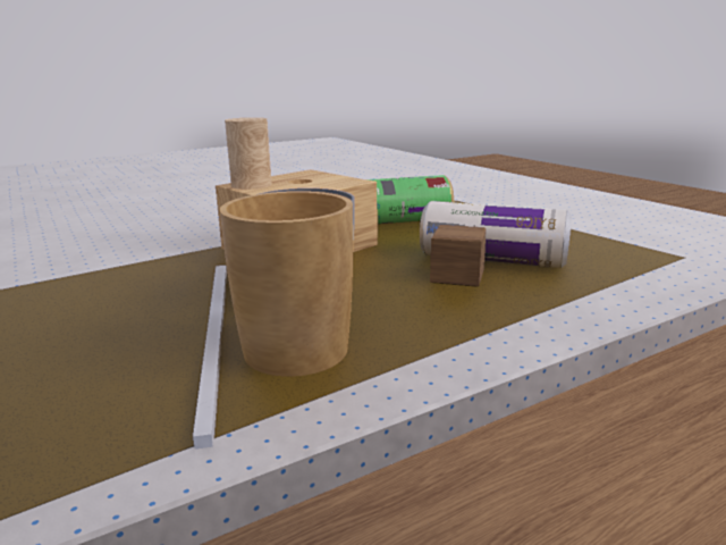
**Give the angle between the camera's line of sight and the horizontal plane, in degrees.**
20°

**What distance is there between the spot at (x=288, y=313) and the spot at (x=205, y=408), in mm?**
69 mm

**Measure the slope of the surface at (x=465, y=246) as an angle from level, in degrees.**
89°

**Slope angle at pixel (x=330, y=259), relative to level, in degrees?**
89°

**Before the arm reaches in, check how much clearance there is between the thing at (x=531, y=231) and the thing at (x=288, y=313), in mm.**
165 mm

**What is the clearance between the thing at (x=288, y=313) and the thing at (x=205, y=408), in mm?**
14 mm

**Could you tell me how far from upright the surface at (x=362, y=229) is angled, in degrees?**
0°

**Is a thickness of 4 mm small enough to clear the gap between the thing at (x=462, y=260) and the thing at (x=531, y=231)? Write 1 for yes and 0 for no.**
1

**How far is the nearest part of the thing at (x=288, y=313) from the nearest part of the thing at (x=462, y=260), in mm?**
119 mm

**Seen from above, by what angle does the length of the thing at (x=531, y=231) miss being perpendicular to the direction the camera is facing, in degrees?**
20°

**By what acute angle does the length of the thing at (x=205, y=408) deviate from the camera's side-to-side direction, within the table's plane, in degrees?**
79°

